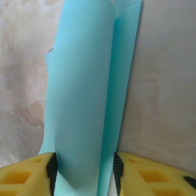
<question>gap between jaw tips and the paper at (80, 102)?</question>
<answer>Approx. 36 mm.</answer>
